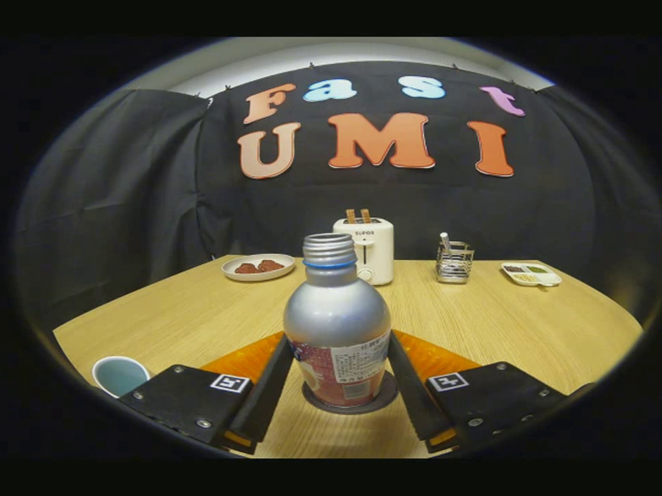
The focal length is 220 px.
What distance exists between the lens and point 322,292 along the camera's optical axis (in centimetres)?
11.9

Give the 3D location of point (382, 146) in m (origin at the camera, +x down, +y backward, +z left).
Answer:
(-0.414, -0.695, -0.180)

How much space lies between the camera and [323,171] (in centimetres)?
77.9

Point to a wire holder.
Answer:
(454, 262)

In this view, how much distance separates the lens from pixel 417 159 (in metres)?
0.67

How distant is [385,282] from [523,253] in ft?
1.99

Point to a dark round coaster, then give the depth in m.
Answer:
[384,398], 0.161 m

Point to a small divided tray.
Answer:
(532, 273)

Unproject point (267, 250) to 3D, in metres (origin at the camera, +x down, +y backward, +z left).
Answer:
(0.011, -0.911, 0.269)

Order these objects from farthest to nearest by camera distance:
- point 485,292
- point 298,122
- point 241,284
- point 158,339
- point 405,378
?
point 298,122, point 241,284, point 485,292, point 158,339, point 405,378

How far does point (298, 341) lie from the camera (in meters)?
0.12

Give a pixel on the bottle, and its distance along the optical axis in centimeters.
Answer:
(338, 327), 10.9 centimeters

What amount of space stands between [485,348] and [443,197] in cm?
59.7

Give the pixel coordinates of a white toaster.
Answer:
[365,249]

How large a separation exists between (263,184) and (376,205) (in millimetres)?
473

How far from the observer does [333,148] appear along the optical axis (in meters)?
0.75

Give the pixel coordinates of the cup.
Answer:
(119, 375)

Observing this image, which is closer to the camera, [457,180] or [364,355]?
[364,355]

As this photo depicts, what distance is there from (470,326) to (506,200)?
0.61 metres

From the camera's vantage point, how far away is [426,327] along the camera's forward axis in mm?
310

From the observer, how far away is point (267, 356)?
11.0 centimetres

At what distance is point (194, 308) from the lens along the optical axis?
0.40m

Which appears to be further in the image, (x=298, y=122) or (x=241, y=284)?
(x=298, y=122)
